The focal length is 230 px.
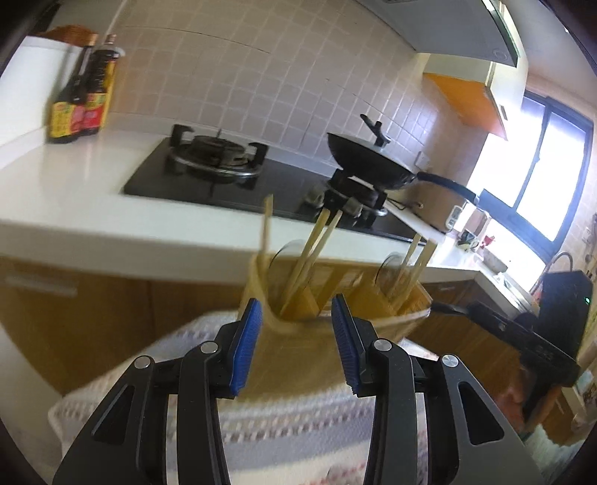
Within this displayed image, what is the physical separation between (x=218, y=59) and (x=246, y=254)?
26.44 inches

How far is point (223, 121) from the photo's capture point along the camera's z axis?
0.636 metres

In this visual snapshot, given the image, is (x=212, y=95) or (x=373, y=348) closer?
(x=373, y=348)

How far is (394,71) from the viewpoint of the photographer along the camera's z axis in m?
0.701

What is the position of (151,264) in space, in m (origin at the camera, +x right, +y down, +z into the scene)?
(-0.145, 0.017, 0.195)

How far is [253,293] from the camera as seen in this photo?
14.5cm

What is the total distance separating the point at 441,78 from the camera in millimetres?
678

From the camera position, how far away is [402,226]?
2.009 feet

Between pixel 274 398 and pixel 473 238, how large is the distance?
111.8 cm

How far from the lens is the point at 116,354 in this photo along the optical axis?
26.4 centimetres

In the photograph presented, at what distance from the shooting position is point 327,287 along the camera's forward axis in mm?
228

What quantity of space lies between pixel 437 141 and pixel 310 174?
882mm

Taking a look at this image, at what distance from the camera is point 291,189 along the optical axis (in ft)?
1.529

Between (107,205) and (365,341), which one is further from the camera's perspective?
(107,205)

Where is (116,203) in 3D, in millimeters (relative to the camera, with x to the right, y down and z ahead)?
(-209, -51, 201)

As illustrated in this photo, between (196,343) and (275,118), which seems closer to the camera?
(196,343)

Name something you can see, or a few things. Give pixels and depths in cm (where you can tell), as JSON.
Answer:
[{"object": "patterned cloth", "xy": [299, 429], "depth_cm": 18.6}, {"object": "wok", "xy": [369, 160], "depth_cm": 52.2}, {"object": "black gas hob", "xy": [231, 179], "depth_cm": 38.8}, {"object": "white counter", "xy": [75, 202]}, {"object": "wooden utensil holder", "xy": [299, 336], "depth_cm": 13.5}]

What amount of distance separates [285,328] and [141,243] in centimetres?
15.6
